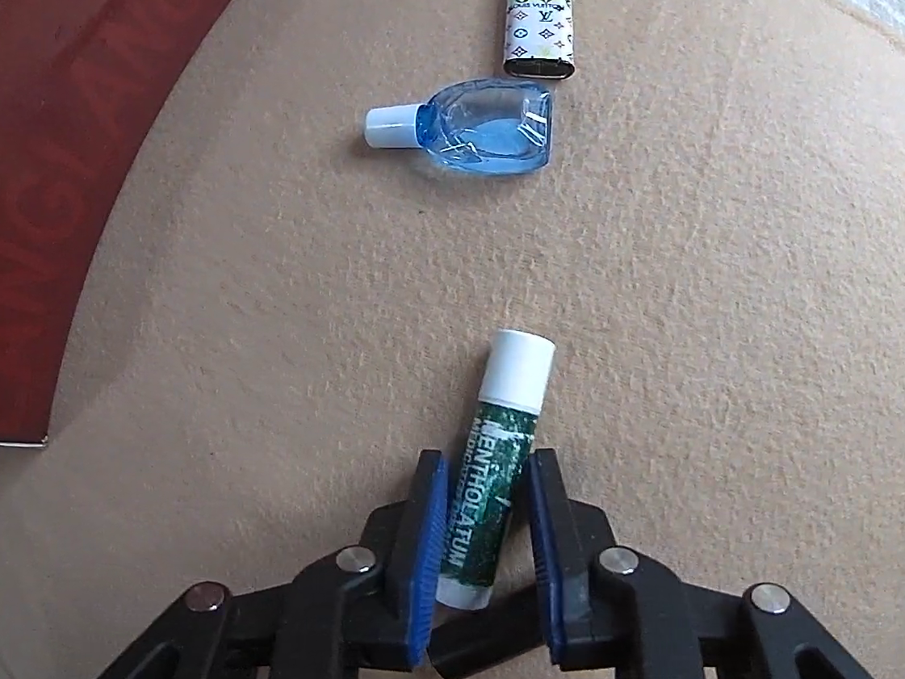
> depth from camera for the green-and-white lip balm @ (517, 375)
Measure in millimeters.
118 mm
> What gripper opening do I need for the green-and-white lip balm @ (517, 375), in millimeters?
14 mm
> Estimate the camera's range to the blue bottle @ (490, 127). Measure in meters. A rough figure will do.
0.14 m
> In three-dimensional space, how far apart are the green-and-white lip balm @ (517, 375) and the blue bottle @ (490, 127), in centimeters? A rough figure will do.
7 cm
